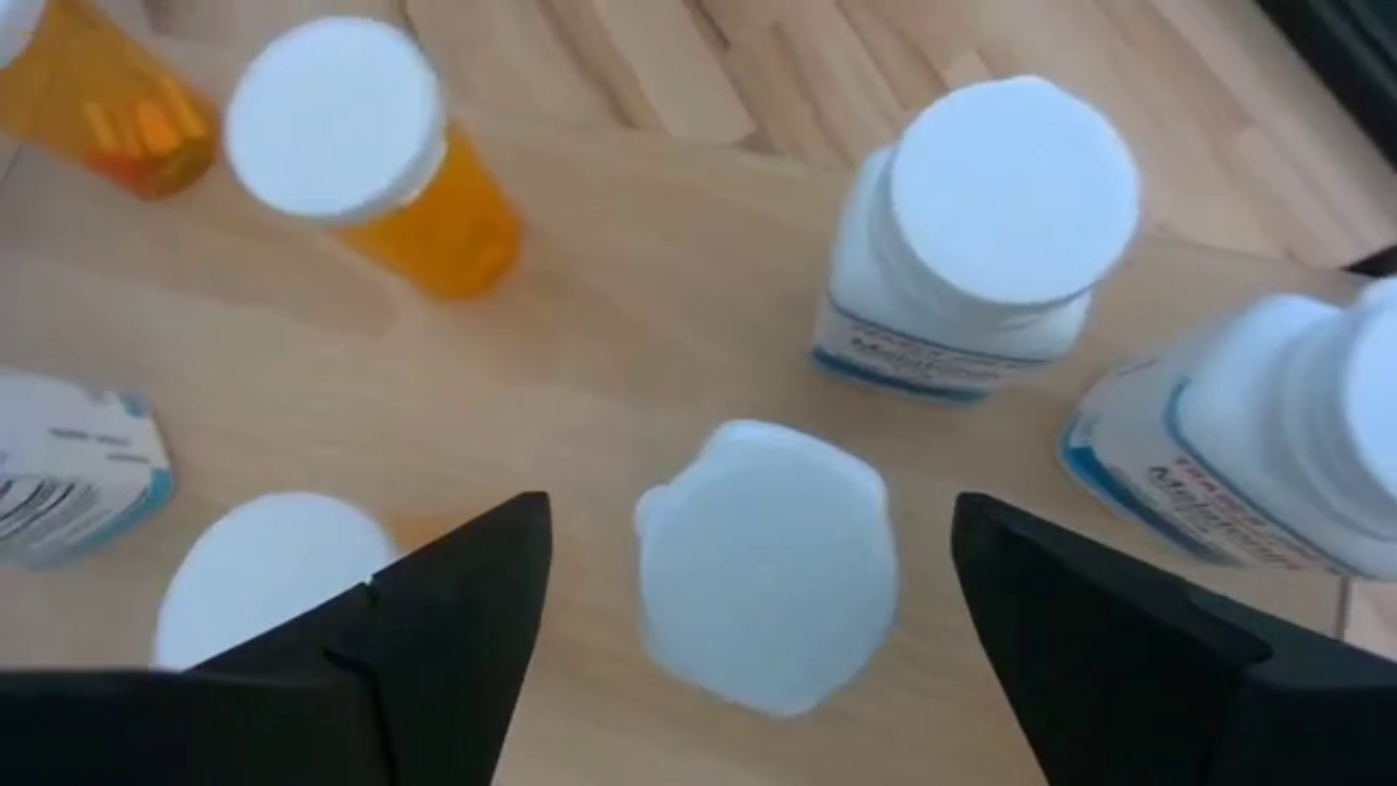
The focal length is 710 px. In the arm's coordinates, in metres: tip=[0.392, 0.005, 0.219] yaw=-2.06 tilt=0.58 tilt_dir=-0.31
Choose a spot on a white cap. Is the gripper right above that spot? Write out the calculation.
White cap: at (762, 562)
Going straight down, the gripper lands at: (761, 516)
Error right in the picture ≈ 0.000 m
Error up in the picture ≈ -0.007 m
Picture right, in the arm's axes = (cos(yaw), sin(yaw)) = (cos(-2.06), sin(-2.06)) = (-0.470, -0.883)
Picture up, in the arm's axes = (-sin(yaw), cos(yaw)) = (0.883, -0.470)
Move = error right × picture right + error up × picture up = 0.000 × (-0.470, -0.883) + (-0.007) × (0.883, -0.470) = (-0.006, 0.003) m
Goal = tip + move = (0.392, 0.005) + (-0.006, 0.003) = (0.386, 0.008) m
Length of the move = √((-0.006)² + 0.003²) = 0.007 m
Lined up (within 0.02 m)? 0.007 < 0.02, so yes
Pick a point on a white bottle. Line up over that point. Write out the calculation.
White bottle: at (64, 457)
Going straight down, the gripper lands at: (761, 516)
Error right in the picture ≈ -0.169 m
Error up in the picture ≈ 0.015 m
Picture right, in the arm's axes = (cos(yaw), sin(yaw)) = (cos(-2.06), sin(-2.06)) = (-0.470, -0.883)
Picture up, in the arm's axes = (-sin(yaw), cos(yaw)) = (0.883, -0.470)
Move = error right × picture right + error up × picture up = -0.169 × (-0.470, -0.883) + 0.015 × (0.883, -0.470) = (0.093, 0.142) m
Goal = tip + move = (0.392, 0.005) + (0.093, 0.142) = (0.485, 0.147) m
Length of the move = √(0.093² + 0.142²) = 0.170 m
Lined up already (within 0.02 m)? 0.170 ≥ 0.02, so no
